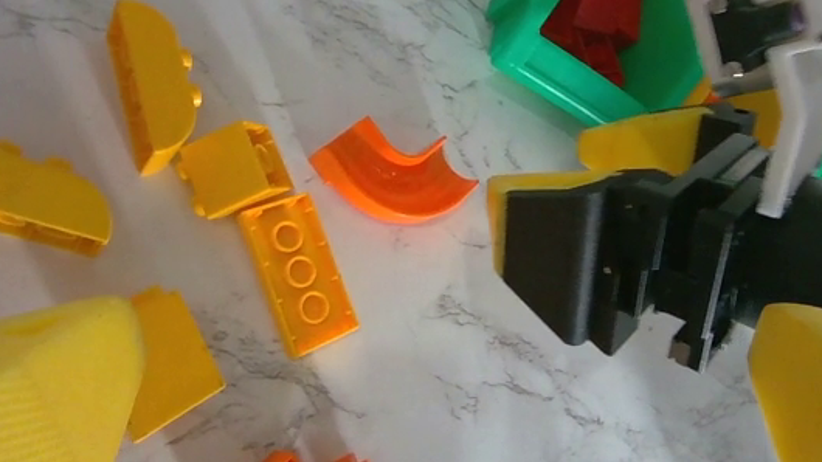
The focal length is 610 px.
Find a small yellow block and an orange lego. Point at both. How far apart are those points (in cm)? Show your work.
Small yellow block: pixel (233, 168), depth ≈ 24.3 cm
Orange lego: pixel (399, 188), depth ≈ 29.8 cm
Offset across the image ≈ 6.4 cm
Depth offset = 29.8 - 24.3 = 5.5 cm
Straight-line distance = sqrt(offset across the image^2 + depth offset^2) = sqrt(6.4^2 + 5.5^2) = 8.4 cm
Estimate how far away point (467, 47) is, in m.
0.376
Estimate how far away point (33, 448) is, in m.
0.071
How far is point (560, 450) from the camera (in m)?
0.316
